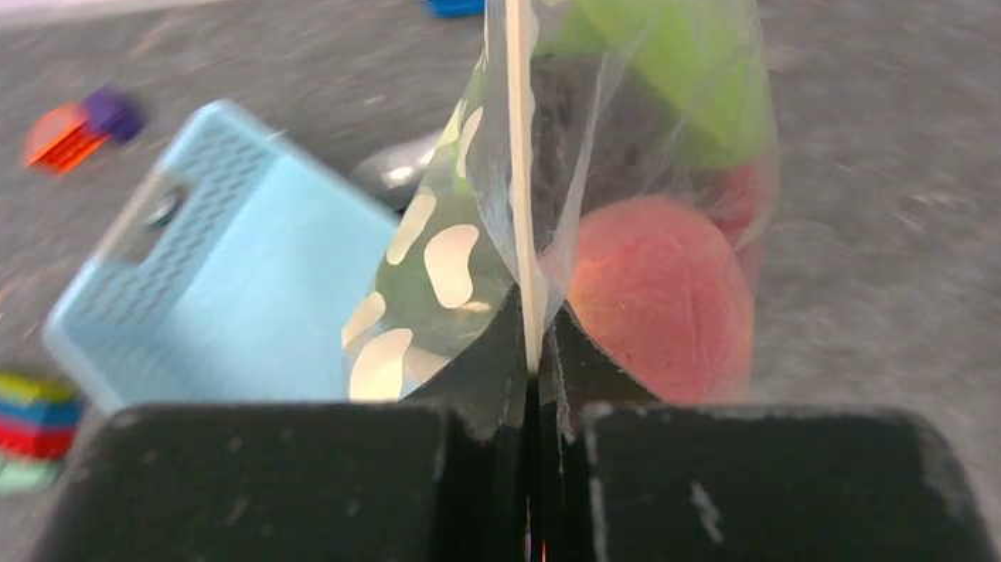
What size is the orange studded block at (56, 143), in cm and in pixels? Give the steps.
True span ≈ 6.9 cm
Opposite edges: (29, 166), (85, 119)
Apparent span = √((85 - 29)² + (166 - 119)²) = 73 px
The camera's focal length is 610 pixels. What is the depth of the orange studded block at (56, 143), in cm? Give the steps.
Distance from the camera = focal length × true span / apparent span = 610 × 6.9 / 73 = 57.7 cm
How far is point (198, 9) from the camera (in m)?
0.60
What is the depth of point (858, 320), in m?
0.38
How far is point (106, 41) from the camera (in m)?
0.62
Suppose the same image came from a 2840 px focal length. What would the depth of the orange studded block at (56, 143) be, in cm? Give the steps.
Distance from the camera = focal length × true span / apparent span = 2840 × 6.9 / 73 = 268.4 cm
